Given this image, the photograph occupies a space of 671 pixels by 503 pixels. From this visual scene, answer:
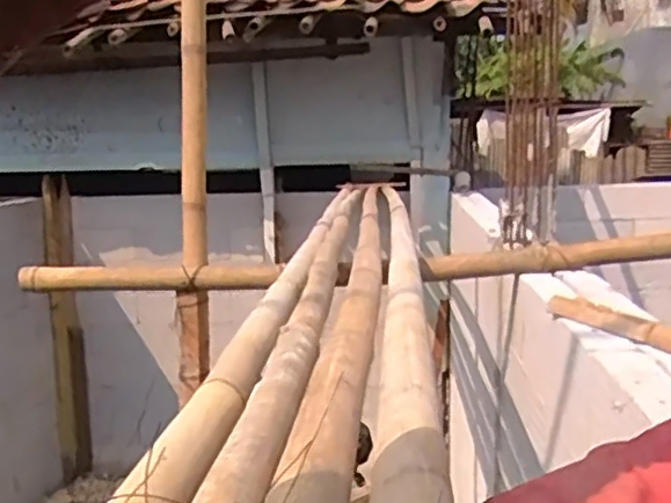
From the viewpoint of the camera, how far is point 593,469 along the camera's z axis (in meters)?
0.568

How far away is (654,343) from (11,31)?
1.046 m

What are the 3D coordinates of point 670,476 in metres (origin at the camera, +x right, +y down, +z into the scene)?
(0.237, 0.160, 0.511)

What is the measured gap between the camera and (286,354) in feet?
2.688

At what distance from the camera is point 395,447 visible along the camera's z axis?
0.538 meters

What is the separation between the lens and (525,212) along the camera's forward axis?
2085 mm

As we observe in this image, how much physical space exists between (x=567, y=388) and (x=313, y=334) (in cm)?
53.9

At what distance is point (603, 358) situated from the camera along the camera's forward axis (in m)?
1.024

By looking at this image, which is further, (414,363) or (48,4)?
(414,363)

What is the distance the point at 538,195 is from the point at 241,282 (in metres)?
0.913

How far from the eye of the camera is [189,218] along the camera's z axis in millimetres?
1771

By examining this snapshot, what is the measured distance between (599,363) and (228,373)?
53.8 centimetres

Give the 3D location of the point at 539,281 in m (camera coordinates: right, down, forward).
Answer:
(0.482, 0.070, 1.704)

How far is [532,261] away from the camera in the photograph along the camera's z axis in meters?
1.720

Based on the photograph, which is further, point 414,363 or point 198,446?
point 414,363

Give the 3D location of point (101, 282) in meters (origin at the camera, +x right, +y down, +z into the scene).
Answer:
(-0.572, 0.075, 1.762)

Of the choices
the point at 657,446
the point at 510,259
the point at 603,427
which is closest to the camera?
the point at 657,446

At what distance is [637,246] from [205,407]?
1348mm

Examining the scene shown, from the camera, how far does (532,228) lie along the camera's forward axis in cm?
208.8

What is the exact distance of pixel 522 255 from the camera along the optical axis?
1748 mm

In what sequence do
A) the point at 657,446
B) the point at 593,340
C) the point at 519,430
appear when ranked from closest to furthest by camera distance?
the point at 657,446, the point at 593,340, the point at 519,430

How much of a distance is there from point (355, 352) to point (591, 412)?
461 mm

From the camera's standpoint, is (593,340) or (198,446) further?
(593,340)
